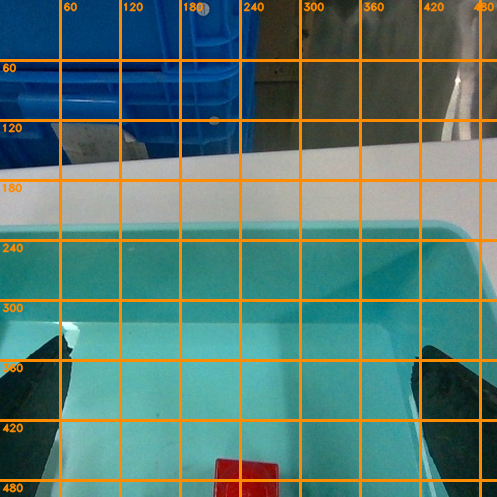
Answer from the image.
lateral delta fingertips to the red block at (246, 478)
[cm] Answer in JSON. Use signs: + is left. {"left_cm": -1.0}
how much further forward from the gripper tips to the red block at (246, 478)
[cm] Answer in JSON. {"estimate_cm": 3.2}
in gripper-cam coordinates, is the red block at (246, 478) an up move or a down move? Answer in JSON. {"estimate": "down"}
